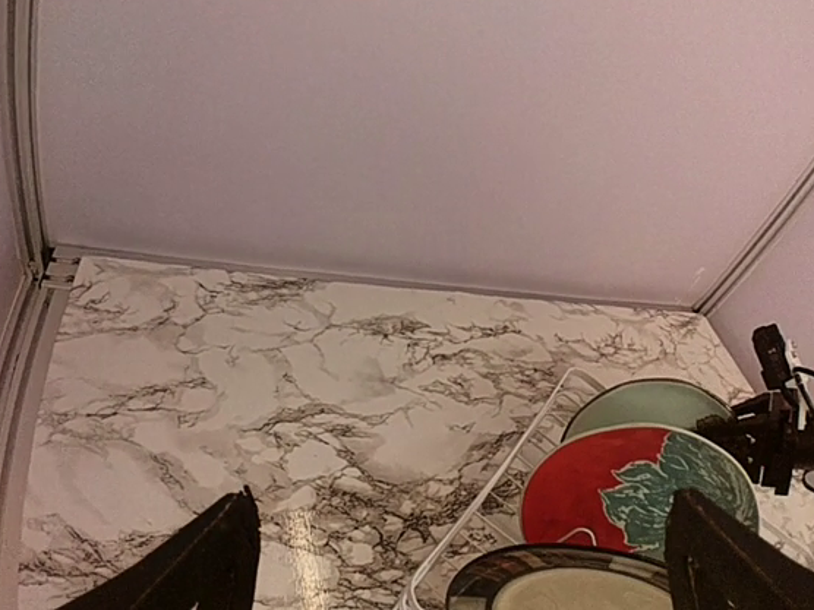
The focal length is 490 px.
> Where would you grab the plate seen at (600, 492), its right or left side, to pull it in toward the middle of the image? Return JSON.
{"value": "left"}
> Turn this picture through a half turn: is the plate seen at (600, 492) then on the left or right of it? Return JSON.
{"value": "left"}
